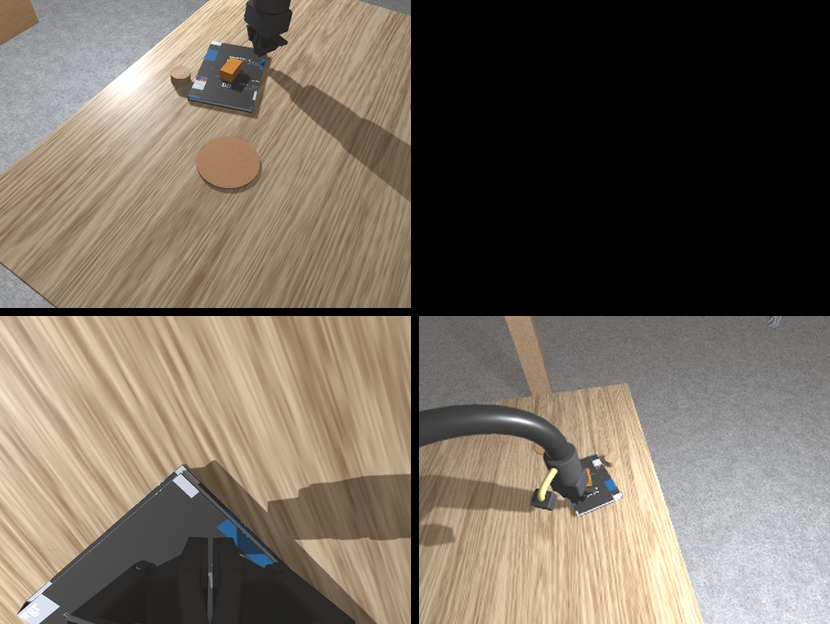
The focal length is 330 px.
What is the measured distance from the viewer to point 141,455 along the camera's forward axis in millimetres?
145

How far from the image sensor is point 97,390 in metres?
0.13

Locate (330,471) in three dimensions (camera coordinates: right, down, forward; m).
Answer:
(0.056, 0.001, 0.147)

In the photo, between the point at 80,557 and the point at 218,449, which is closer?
the point at 218,449

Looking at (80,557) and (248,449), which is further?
(80,557)

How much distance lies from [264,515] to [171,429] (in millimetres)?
60

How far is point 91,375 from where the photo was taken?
0.13m

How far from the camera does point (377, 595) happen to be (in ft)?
0.58

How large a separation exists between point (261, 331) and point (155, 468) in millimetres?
72

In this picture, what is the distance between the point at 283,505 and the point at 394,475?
5.0 centimetres

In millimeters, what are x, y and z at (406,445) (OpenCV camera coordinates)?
(86, -11, 141)

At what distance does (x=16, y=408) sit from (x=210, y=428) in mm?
81

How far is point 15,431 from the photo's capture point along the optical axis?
5.59 inches

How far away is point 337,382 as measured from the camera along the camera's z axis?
5.17 inches

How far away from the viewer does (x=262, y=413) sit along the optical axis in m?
0.14

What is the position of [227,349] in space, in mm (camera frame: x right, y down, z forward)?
(8, -46, 127)

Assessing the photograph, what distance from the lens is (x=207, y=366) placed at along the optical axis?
0.13 meters

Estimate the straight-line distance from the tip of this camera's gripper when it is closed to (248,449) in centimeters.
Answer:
4.9

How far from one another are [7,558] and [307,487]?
0.15 m

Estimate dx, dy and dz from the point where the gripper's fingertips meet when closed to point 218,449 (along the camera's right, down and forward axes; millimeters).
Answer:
(4, -46, 5)

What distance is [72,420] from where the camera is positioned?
140 millimetres

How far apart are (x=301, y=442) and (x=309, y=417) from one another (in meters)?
0.01
